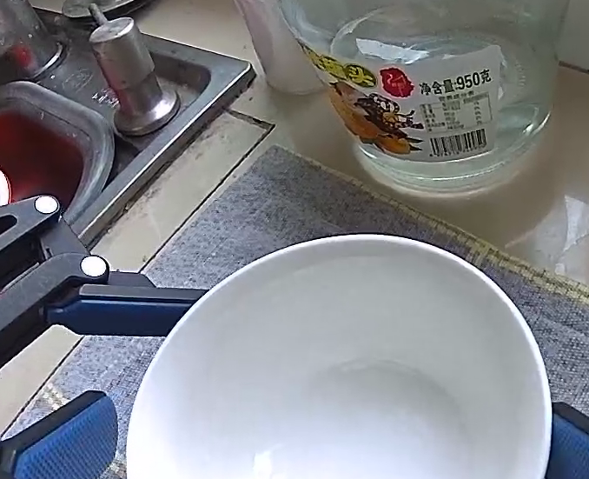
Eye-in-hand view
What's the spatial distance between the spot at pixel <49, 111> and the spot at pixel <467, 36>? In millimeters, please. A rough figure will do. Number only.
322
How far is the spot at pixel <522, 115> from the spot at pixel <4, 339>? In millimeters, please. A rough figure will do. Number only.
206
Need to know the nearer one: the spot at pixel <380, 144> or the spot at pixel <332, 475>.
spot at pixel <332, 475>
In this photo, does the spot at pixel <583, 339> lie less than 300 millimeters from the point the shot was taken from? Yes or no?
Yes.
